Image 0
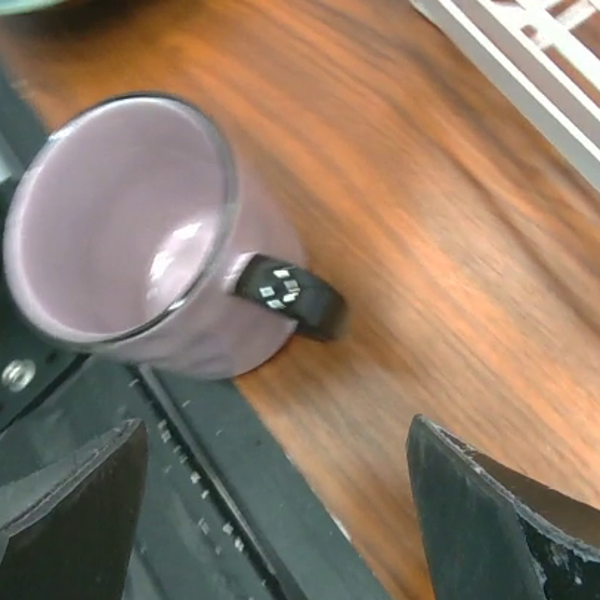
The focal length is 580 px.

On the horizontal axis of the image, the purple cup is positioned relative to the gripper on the left.
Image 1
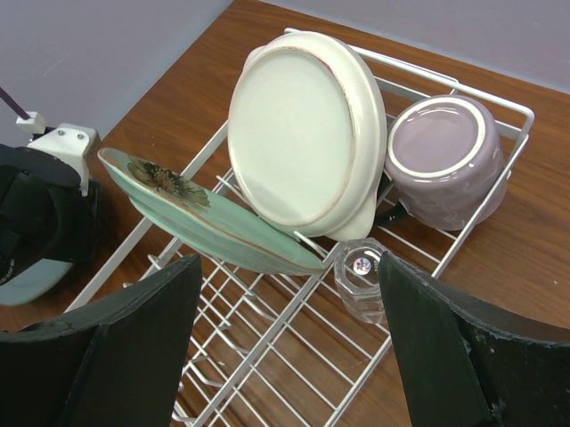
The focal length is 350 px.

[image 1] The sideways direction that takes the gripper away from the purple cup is left.
